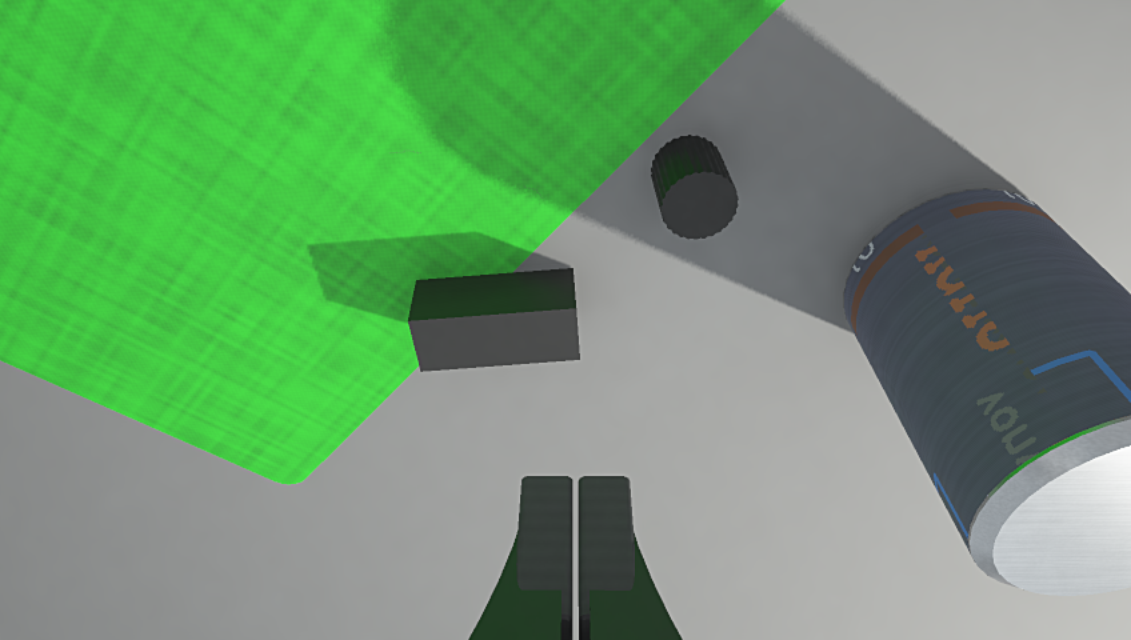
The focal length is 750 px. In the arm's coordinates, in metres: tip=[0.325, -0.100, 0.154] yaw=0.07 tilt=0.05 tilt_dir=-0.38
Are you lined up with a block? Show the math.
Block: pixel (495, 320)
Spot straight below the gripper: (555, 151)
Gap right in the picture ~ -0.022 m
Gap up in the picture ~ -0.050 m
Picture right, in the arm's axes = (cos(yaw), sin(yaw)) = (cos(0.07), sin(0.07)) = (0.998, 0.070)
Picture up, in the arm's axes = (-sin(yaw), cos(yaw)) = (-0.070, 0.998)
Move = gap right * picture right + gap up * picture up = -0.022 * (0.998, 0.070) + (-0.050) * (-0.070, 0.998) = (-0.018, -0.051) m
New position = tip + move = (0.325, -0.100) + (-0.018, -0.051) = (0.307, -0.151) m
Length of the move = sqrt((-0.018)**2 + (-0.051)**2) = 0.054 m
Lined up (within 0.02 m)? 0.054 >= 0.02, so no
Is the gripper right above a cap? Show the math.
Cap: pixel (694, 187)
Spot straight below the gripper: (555, 151)
Gap right in the picture ~ 0.040 m
Gap up in the picture ~ -0.001 m
Picture right, in the arm's axes = (cos(yaw), sin(yaw)) = (cos(0.07), sin(0.07)) = (0.998, 0.070)
Picture up, in the arm's axes = (-sin(yaw), cos(yaw)) = (-0.070, 0.998)
Move = gap right * picture right + gap up * picture up = 0.040 * (0.998, 0.070) + (-0.001) * (-0.070, 0.998) = (0.040, 0.002) m
New position = tip + move = (0.325, -0.100) + (0.040, 0.002) = (0.365, -0.098) m
Length of the move = sqrt(0.040**2 + 0.002**2) = 0.040 m
Lined up (within 0.02 m)? 0.040 >= 0.02, so no
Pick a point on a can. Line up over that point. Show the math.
Can: pixel (1007, 383)
Spot straight below the gripper: (555, 151)
Gap right in the picture ~ 0.113 m
Gap up in the picture ~ -0.027 m
Picture right, in the arm's axes = (cos(yaw), sin(yaw)) = (cos(0.07), sin(0.07)) = (0.998, 0.070)
Picture up, in the arm's axes = (-sin(yaw), cos(yaw)) = (-0.070, 0.998)
Move = gap right * picture right + gap up * picture up = 0.113 * (0.998, 0.070) + (-0.027) * (-0.070, 0.998) = (0.115, -0.019) m
New position = tip + move = (0.325, -0.100) + (0.115, -0.019) = (0.440, -0.119) m
Length of the move = sqrt(0.115**2 + (-0.019)**2) = 0.117 m
Already lined up (within 0.02 m)? 0.117 >= 0.02, so no
